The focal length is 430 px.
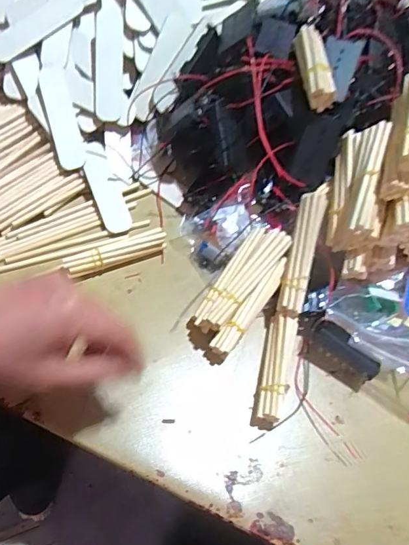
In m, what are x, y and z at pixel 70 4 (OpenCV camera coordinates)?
(-0.143, -0.264, 0.489)

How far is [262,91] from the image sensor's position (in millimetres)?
442

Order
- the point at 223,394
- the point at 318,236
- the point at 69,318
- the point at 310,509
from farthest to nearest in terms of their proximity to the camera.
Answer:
the point at 318,236 → the point at 223,394 → the point at 310,509 → the point at 69,318

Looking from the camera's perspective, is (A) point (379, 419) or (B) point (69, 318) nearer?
(B) point (69, 318)

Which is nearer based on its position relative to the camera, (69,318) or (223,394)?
(69,318)

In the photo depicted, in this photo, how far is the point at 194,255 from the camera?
43.9 centimetres

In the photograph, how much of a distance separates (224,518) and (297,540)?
5.5 cm

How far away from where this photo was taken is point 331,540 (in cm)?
31.2

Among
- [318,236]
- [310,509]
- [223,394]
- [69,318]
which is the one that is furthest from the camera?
[318,236]

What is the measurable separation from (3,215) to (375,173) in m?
0.332

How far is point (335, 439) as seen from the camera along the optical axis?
1.172 feet

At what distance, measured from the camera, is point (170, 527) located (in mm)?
889

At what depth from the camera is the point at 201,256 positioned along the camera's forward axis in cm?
43.7

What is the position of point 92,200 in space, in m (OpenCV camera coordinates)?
(-0.119, -0.071, 0.459)

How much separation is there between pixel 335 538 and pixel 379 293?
0.206m

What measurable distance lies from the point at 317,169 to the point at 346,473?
25.9cm

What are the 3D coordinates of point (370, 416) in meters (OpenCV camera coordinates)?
(0.137, 0.126, 0.380)

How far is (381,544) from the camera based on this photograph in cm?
31.7

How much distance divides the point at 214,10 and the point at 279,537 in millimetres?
521

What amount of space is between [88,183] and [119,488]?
2.260 feet

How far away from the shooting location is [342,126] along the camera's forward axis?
43.6 centimetres

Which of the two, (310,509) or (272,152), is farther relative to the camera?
(272,152)

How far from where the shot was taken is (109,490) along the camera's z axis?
2.788 feet
